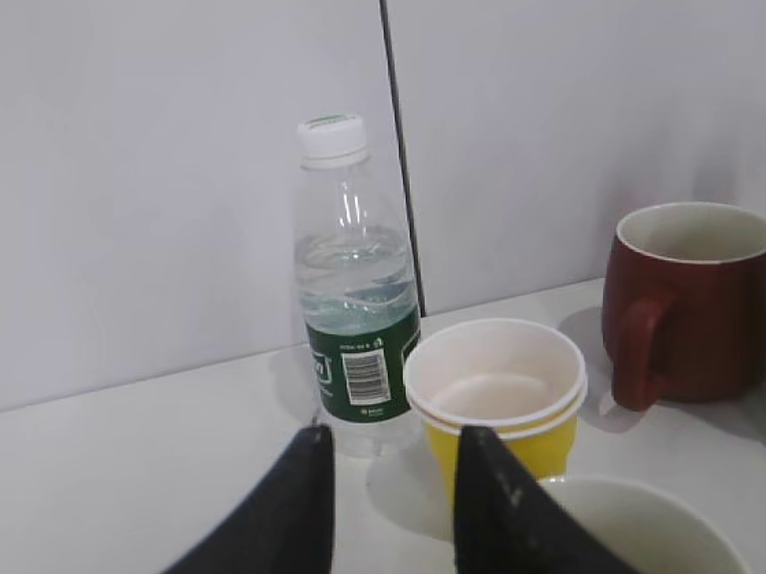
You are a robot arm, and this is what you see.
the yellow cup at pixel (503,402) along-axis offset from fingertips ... 0.160 m
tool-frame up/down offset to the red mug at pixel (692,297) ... down: 0.042 m
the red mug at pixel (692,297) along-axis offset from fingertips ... 0.204 m
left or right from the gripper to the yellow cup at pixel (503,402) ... right
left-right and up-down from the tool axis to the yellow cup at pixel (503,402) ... right: 0.052 m; down: 0.074 m
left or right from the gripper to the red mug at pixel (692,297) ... right
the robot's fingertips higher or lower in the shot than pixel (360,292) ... lower
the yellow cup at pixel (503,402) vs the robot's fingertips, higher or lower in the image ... higher
